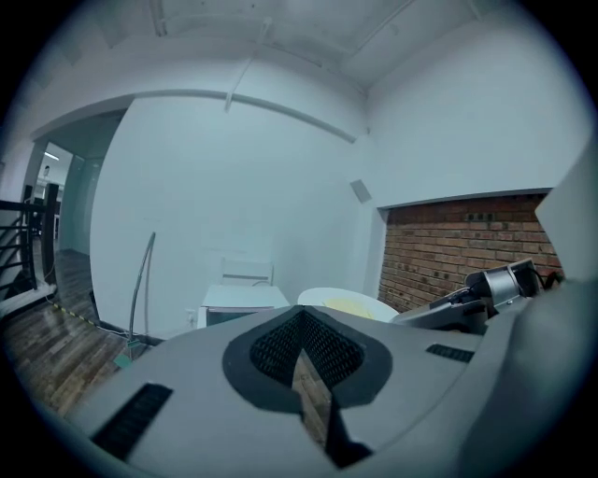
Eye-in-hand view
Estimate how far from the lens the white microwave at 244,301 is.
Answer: Approximately 25.6 inches
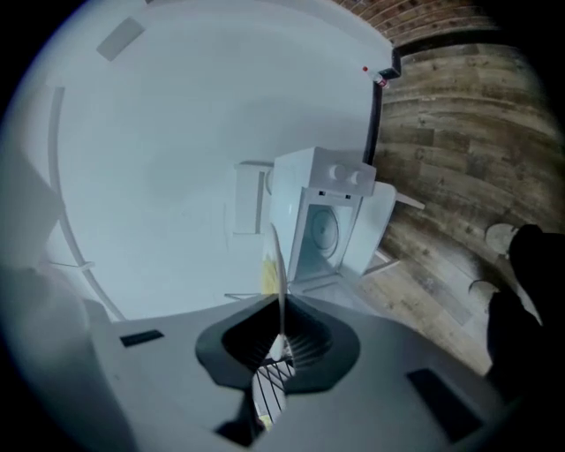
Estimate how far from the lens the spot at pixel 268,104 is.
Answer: Approximately 17.8 inches
